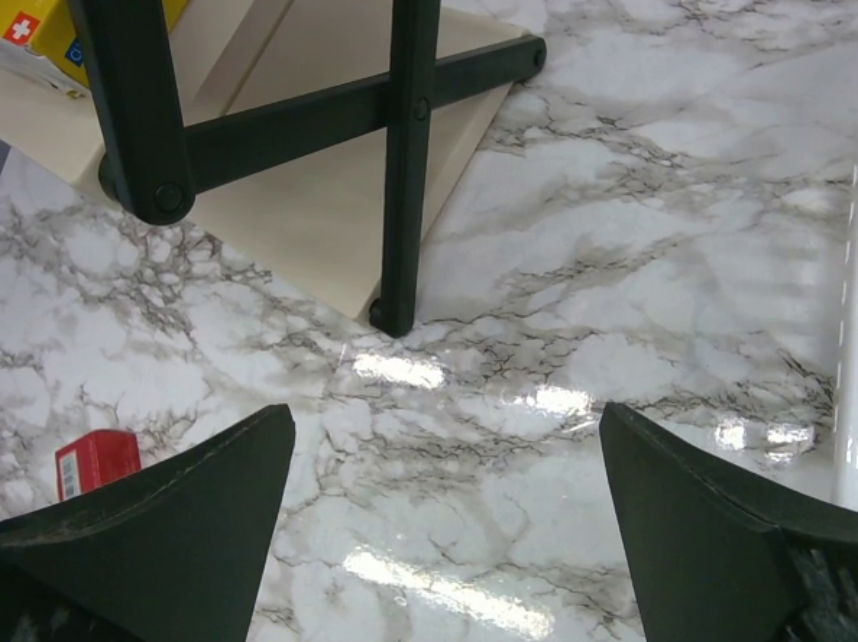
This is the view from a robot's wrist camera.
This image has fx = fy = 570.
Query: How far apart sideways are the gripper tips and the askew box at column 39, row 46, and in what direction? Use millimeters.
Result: left 131
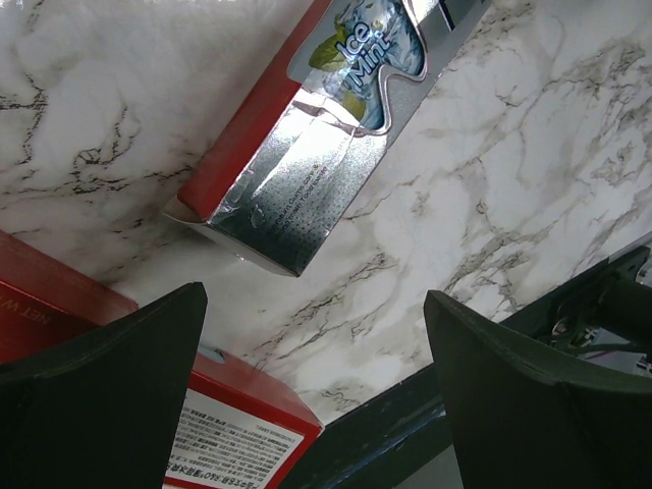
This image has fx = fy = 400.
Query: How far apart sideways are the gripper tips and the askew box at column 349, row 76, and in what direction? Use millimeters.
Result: right 14
